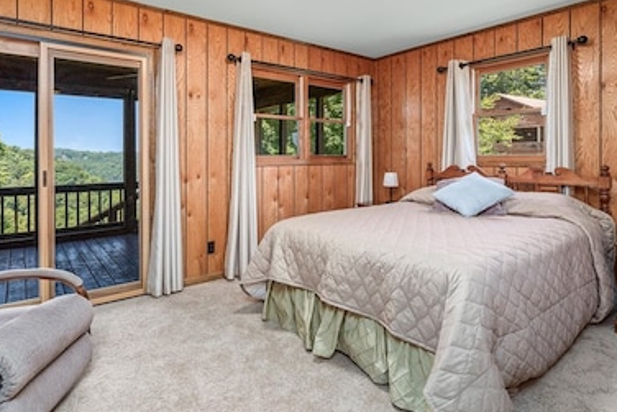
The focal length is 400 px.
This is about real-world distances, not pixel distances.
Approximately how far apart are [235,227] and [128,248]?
186 centimetres

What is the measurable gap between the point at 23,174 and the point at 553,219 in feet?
18.4

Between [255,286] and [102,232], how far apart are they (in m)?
3.70

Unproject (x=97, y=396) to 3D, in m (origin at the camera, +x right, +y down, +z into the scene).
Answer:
(-1.08, 0.94, 2.14)

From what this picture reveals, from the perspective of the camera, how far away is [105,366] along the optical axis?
2.42 meters

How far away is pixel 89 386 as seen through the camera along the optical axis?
7.28 ft

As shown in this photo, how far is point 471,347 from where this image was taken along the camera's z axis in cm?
172

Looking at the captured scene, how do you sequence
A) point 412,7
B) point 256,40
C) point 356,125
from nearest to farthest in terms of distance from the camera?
point 412,7, point 256,40, point 356,125

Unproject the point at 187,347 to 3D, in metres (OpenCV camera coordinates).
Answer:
(-0.78, 0.87, 2.67)

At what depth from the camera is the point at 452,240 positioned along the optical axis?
2.36 metres

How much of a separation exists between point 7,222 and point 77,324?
3.94 m

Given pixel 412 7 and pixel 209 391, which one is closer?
pixel 209 391

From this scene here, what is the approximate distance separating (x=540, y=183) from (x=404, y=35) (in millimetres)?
1994

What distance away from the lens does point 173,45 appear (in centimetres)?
338

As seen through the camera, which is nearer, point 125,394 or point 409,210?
point 125,394

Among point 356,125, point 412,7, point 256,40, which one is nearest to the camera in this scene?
point 412,7

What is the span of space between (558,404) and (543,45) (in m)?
3.00

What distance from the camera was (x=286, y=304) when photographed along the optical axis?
9.56 feet

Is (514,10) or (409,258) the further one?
(514,10)

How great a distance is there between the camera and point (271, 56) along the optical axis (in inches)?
166

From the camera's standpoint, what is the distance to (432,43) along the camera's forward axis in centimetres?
448

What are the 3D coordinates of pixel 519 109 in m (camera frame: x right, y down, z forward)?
(2.07, -0.98, 3.96)

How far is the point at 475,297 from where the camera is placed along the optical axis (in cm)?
182
